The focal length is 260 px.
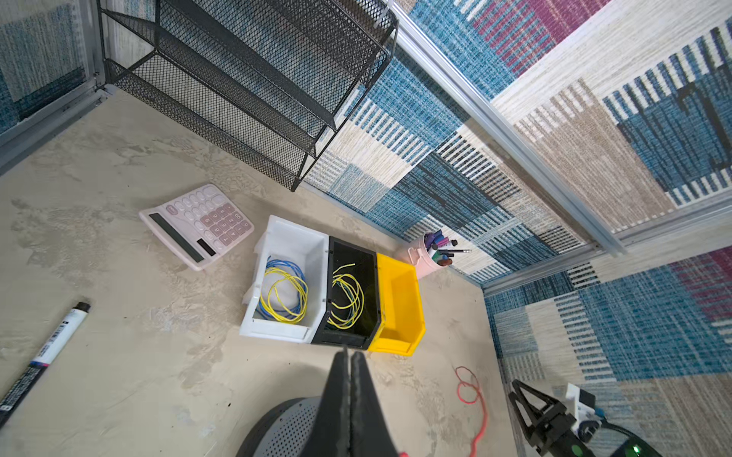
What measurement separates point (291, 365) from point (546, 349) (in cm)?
74.0

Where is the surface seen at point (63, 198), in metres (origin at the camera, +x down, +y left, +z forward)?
(-0.029, 0.412, 0.366)

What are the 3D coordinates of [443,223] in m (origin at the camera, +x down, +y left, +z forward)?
(0.008, -0.271, 0.754)

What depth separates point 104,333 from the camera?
1.075 feet

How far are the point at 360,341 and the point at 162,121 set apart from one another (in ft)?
1.840

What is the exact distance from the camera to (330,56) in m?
0.439

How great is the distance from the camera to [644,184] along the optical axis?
1.876 feet

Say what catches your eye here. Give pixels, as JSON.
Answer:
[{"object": "cable", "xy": [471, 389]}]

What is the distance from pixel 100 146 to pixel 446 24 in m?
0.596

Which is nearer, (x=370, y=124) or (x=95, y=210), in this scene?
(x=95, y=210)

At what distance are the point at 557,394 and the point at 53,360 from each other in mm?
1006

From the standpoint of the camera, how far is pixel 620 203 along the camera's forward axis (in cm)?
61.8

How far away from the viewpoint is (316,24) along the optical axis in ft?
1.341

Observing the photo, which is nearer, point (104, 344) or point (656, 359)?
point (104, 344)

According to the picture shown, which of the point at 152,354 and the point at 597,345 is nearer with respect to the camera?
the point at 152,354

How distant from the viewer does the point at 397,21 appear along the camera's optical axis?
373mm

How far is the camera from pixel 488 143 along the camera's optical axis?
0.555m

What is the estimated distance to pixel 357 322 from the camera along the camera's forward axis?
0.531 meters
